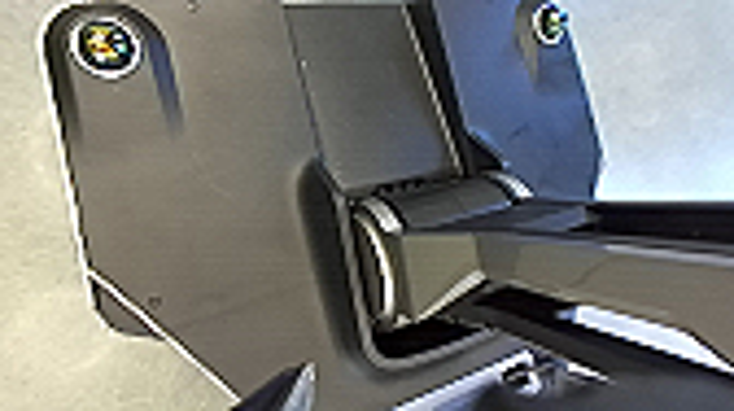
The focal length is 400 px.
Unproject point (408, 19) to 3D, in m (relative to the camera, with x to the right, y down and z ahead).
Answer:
(0.056, -0.249, 0.532)

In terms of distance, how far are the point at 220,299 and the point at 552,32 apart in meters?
0.548

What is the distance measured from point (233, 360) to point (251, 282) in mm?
73

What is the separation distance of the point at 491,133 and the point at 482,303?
28.6 cm

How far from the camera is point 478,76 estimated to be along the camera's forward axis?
0.515 metres

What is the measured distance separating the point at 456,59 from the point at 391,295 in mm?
323

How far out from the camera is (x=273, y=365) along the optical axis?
1.235 ft

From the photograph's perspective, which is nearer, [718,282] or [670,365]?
[718,282]

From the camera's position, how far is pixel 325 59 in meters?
0.482

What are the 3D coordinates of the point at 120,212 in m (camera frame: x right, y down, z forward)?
(-0.221, 0.006, 0.355)

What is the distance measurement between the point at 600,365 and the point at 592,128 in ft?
1.521

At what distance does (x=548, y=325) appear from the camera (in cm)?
24.5

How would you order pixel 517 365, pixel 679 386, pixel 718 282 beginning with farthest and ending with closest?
pixel 517 365 → pixel 679 386 → pixel 718 282

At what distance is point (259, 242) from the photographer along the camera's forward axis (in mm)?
386

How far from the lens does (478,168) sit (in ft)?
1.629

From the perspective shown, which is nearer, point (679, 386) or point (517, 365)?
point (679, 386)

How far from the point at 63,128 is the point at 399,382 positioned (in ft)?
1.298

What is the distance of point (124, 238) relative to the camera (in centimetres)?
35.5

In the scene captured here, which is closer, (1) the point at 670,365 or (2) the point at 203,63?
(1) the point at 670,365

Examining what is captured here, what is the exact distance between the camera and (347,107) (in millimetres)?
478

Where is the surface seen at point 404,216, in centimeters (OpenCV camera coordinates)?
(3.3, 1.0, 35.5)

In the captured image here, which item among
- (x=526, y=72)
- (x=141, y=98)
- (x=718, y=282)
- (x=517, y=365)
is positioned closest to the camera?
(x=718, y=282)

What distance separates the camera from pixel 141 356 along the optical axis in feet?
2.041
